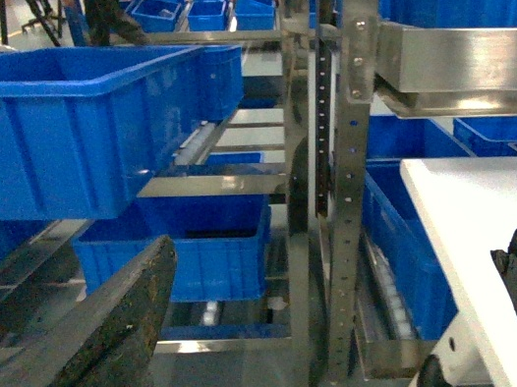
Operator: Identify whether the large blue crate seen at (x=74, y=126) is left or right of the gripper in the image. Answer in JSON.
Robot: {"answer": "left"}
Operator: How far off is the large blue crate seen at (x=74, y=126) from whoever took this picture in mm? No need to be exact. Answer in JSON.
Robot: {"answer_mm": 436}
